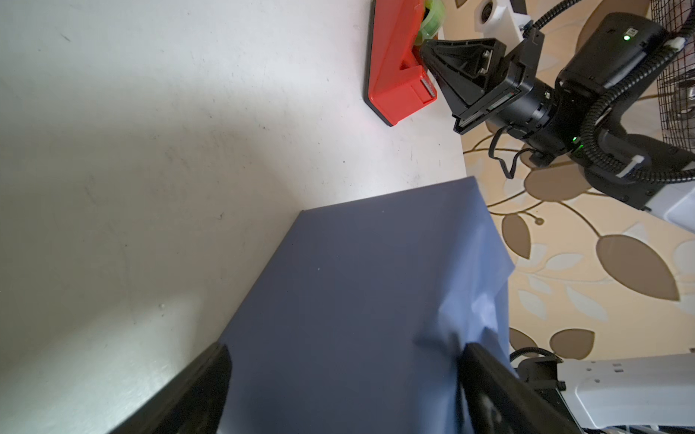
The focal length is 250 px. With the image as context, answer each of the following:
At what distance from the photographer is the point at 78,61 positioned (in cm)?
11.2

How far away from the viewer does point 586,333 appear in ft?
1.960

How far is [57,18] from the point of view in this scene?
0.108 m

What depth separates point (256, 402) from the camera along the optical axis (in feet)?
0.325

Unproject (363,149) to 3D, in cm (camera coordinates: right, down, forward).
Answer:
(1.8, -7.1, 27.9)

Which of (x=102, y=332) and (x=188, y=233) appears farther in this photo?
(x=188, y=233)

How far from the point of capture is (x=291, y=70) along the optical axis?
0.209 meters

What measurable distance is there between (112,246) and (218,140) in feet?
0.255

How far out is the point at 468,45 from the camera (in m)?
0.271

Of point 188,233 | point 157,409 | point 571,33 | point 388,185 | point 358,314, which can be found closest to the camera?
point 157,409

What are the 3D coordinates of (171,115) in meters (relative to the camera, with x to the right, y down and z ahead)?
(-0.099, -0.053, 0.138)

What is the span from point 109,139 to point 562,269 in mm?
803

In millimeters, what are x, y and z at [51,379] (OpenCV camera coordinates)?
(-119, 61, 99)

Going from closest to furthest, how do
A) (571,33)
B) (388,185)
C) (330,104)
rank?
1. (330,104)
2. (388,185)
3. (571,33)

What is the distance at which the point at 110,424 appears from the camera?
11.1 cm

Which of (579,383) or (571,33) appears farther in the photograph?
(571,33)

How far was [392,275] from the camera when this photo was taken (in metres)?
0.109

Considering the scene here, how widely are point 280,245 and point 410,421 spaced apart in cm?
13.8

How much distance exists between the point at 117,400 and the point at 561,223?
762mm

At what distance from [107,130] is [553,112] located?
1.247 feet

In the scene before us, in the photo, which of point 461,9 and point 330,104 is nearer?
point 330,104

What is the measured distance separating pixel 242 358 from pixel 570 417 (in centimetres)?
44.9

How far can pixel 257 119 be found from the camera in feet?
0.590
